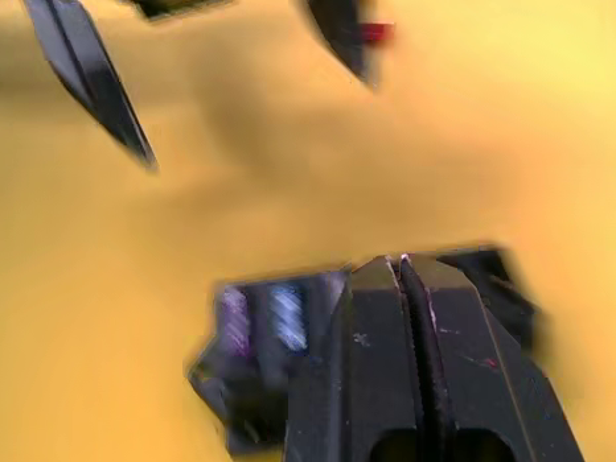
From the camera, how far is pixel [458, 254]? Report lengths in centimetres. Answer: ~16.8 centimetres
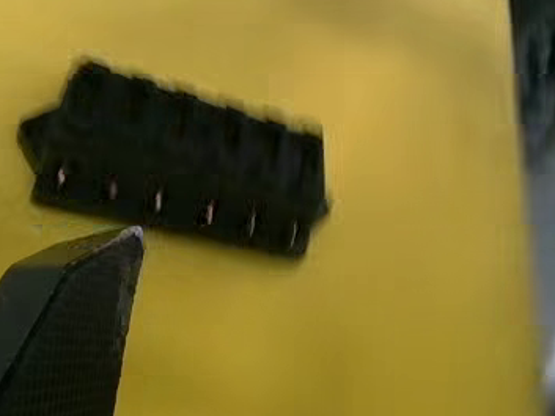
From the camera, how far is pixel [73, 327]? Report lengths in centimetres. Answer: ~7.3 centimetres
